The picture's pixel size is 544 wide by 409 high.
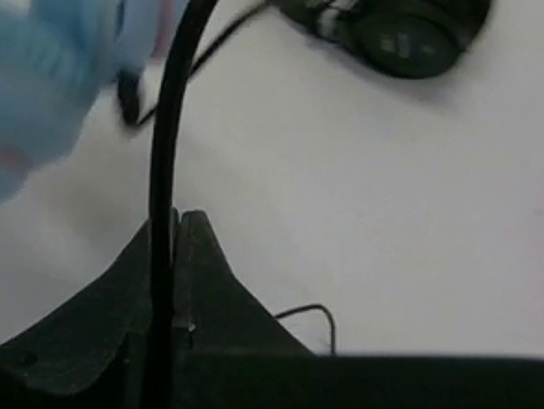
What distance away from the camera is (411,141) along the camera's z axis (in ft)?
1.477

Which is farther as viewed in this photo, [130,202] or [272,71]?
[272,71]

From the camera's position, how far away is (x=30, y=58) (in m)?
0.195

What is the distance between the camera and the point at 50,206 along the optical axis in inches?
15.03

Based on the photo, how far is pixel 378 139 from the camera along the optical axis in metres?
0.445

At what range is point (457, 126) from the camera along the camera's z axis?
0.462 m

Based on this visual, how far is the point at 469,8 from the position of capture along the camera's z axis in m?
0.425

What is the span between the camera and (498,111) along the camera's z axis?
18.64 inches

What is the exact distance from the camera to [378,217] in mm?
424

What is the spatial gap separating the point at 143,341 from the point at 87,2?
14.7 centimetres

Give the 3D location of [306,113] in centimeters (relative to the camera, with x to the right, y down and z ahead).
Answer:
(2.0, -5.5, 44.2)

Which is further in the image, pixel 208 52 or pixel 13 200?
pixel 208 52

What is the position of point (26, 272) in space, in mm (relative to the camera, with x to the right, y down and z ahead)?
(-125, 35, 365)

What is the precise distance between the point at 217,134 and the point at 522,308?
7.72 inches

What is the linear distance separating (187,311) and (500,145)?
0.404 meters

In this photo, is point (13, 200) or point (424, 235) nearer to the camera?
point (13, 200)

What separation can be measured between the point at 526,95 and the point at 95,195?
0.937 feet

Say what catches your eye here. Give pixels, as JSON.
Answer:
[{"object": "black cable", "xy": [165, 121]}]
